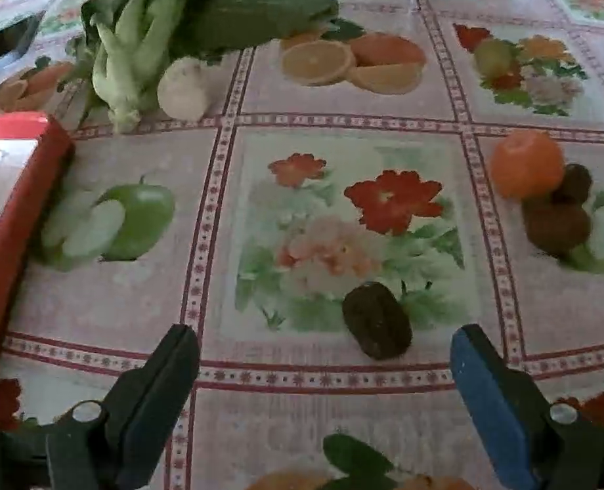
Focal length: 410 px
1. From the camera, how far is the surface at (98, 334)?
6 in.
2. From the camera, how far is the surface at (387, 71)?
8 in.
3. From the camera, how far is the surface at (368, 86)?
8 in.
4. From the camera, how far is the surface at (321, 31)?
9 in.
